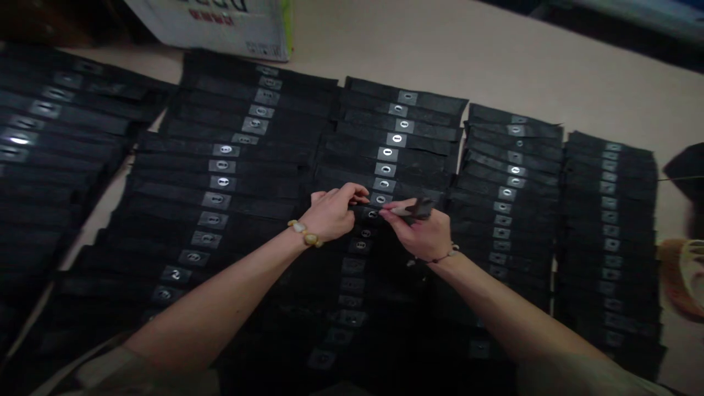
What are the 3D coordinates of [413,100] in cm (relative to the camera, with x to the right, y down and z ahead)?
(14.5, -27.4, 36.5)

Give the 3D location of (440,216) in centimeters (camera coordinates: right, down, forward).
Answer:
(12.7, 3.2, 23.0)

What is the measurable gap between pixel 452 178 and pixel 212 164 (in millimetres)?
448

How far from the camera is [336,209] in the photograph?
0.242 m

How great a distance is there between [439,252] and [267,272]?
0.717 feet

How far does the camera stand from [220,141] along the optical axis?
300mm

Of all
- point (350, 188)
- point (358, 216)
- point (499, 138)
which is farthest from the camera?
point (499, 138)

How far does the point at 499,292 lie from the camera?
0.688 ft

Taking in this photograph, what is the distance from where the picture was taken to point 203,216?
0.907ft

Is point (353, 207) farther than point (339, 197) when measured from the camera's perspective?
Yes

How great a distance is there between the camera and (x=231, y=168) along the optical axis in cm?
29.5

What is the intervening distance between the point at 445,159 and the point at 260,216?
0.385 m

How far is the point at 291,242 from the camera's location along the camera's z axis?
0.711 feet

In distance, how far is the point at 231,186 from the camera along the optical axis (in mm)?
293

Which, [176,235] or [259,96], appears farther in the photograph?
[259,96]

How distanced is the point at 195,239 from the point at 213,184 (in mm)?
116

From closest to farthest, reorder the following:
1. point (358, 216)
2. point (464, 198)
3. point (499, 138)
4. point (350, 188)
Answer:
point (350, 188) → point (358, 216) → point (464, 198) → point (499, 138)

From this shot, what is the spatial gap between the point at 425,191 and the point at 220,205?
14.58 inches

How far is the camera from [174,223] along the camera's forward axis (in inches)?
10.68

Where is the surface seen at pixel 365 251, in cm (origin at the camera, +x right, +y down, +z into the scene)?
(3.8, 12.5, 30.6)

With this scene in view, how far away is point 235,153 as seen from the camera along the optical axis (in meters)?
0.300

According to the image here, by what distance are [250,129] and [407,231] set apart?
346mm

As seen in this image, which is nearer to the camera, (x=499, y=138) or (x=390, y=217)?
(x=390, y=217)
